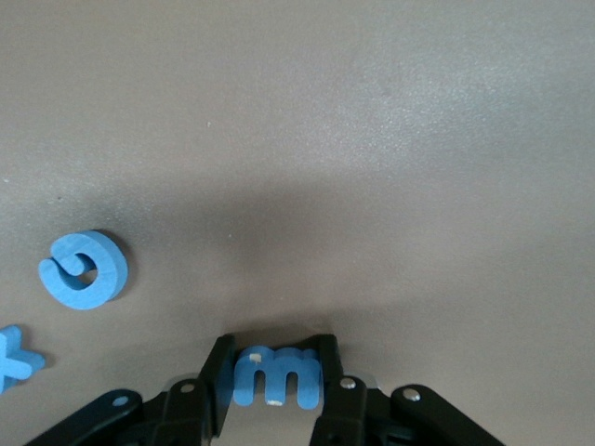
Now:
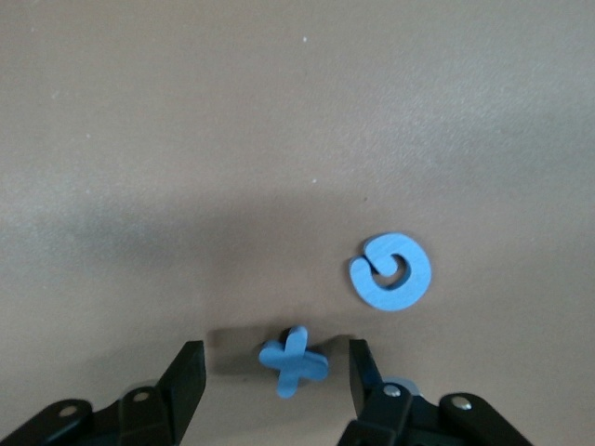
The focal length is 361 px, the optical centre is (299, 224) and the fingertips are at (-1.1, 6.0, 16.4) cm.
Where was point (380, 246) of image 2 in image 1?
[63, 246]
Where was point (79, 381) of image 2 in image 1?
out of view
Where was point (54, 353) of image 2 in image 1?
out of view
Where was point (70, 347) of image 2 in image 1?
out of view
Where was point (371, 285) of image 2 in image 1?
[61, 285]
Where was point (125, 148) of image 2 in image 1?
out of view
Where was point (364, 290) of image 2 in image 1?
[55, 289]
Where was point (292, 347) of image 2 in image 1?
out of view
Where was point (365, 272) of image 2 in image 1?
[53, 272]
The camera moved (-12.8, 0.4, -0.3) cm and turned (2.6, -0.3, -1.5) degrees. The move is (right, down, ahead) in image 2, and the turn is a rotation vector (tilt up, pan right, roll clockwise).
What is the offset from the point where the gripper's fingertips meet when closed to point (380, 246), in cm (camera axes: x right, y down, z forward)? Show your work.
Match in image 1: (63, 246)
Lens distortion: small
Corrected for the turn = (63, 246) rotated by (-2.6, 0.3, 1.5) degrees = (64, 256)
Disparity in x = 64 − 380 = -316 px
Pixels from centre = 64 − 299 = -235 px
Depth = (focal length × move right − pixels from centre × move ahead) / disparity = (361 × (-12.8) − (-235) × (-0.3)) / (-316) = (-4620.8 − 70.5) / (-316) = -4691.3 / (-316) = 14.8 cm
Right of the camera = (x − centre x) × depth / focal length = (380 − 299) × 14.8 / 361 = 3.3 cm
Down from the camera = (y − centre y) × depth / focal length = (246 − 224) × 14.8 / 361 = 0.9 cm
Offset = (right, down, depth) − fingertips = (3.3, 0.9, 14.8) − (-1.1, 6.0, 16.4) = (4.4, -5.1, -1.6) cm
Is that point where the fingertips would close? no
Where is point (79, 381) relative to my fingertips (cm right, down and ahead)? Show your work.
Match in image 1: out of view, so can't triangulate
Depth ≈ 16.4 cm
Right of the camera = (x − centre x) × depth / focal length = (79 − 299) × 16.4 / 361 = -10.0 cm
Down from the camera = (y − centre y) × depth / focal length = (381 − 224) × 16.4 / 361 = 7.1 cm
Offset = (right, down, depth) − fingertips = (-10.0, 7.1, 16.4) − (-1.1, 6.0, 16.4) = (-8.9, 1.1, 0.0) cm
Is that point where the fingertips would close? no
